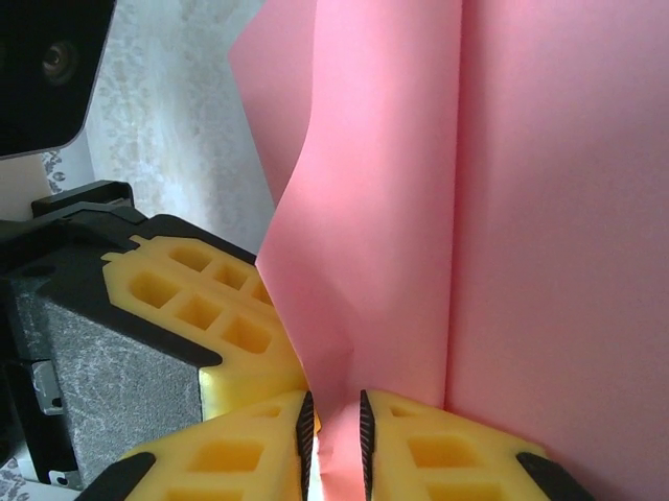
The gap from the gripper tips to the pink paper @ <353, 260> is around 37 mm.
